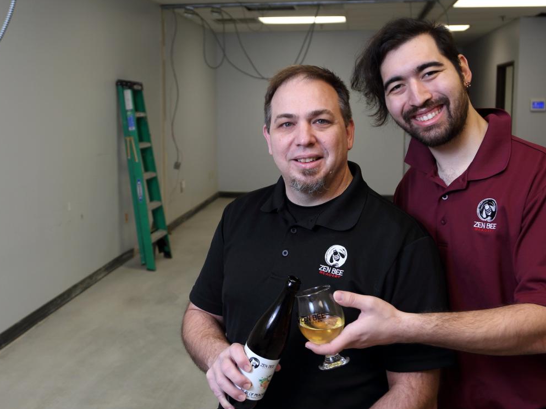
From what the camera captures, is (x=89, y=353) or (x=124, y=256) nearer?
(x=89, y=353)

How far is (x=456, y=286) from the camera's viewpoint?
1.38 metres

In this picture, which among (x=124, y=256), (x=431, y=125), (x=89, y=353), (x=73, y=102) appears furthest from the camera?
(x=124, y=256)

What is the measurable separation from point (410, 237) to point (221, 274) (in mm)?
544

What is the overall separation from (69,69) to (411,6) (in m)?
4.18

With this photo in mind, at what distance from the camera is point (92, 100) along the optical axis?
4887 mm

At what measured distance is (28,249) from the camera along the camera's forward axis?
394 cm

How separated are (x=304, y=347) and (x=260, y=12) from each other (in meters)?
6.48

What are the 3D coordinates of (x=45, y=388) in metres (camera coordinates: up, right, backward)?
(-1.00, -1.23, -3.16)

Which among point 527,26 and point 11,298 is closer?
point 11,298

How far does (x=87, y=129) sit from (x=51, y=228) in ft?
3.23

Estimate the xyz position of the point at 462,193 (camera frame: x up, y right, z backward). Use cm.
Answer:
(3, 47, -140)

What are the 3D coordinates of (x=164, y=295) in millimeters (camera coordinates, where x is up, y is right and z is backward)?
(-737, -873, -4668)

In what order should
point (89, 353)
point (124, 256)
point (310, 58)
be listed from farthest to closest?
1. point (310, 58)
2. point (124, 256)
3. point (89, 353)

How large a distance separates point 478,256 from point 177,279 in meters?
4.03

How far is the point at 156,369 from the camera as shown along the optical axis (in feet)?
11.2

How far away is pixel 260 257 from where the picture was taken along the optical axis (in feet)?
4.81

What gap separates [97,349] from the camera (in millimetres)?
3649

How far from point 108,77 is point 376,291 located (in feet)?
14.8

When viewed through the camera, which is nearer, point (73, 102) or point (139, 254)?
point (73, 102)

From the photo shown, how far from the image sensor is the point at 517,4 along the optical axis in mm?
6372

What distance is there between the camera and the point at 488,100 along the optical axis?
943 cm

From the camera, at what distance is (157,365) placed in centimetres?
345
